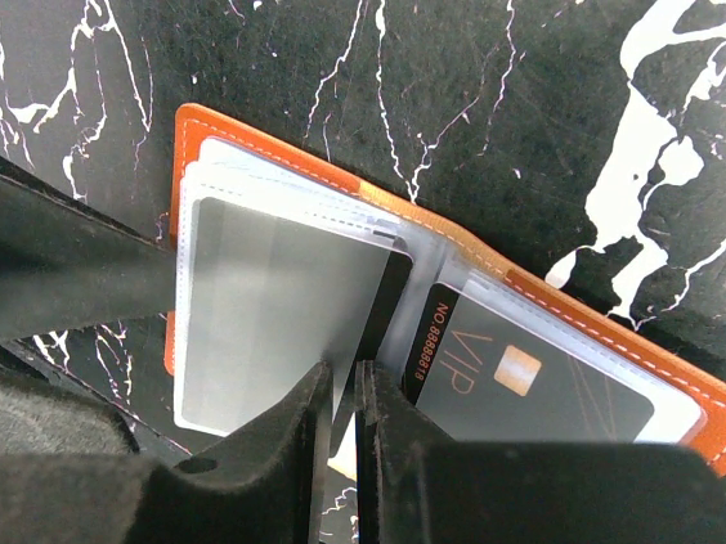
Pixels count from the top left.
fingers to the silvery credit card located at x=281, y=322 forward along the approach axis (centimeters): 0.6
left or right from the jaws to the silvery credit card located at x=281, y=322: left
jaw tip to the card holder located at x=718, y=418 distance (centimeters): 9.3
